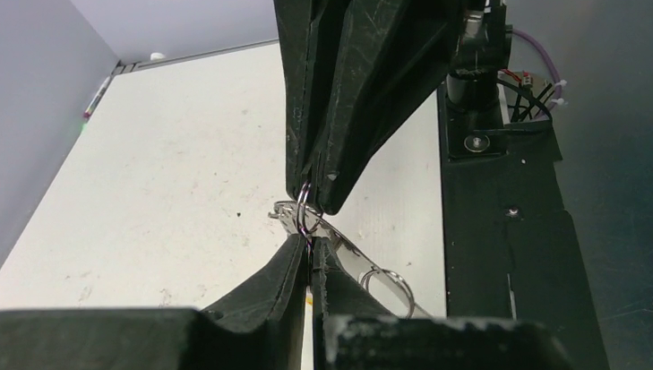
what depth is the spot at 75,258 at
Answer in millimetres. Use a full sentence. The camera sees the spot at 75,258 at a depth of 593 mm.
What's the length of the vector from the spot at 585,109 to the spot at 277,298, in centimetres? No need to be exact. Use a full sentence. The distance from the spot at 585,109 to the spot at 277,298 is 53 cm.
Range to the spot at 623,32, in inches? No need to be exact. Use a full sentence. From where the picture was taken, the spot at 623,32 is about 21 in away.
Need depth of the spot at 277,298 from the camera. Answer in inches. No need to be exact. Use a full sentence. The spot at 277,298 appears at a camera distance of 3 in.
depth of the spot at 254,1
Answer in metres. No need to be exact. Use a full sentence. From the lens, the spot at 254,1 is about 0.78 m away.
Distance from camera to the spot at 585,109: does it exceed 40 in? No
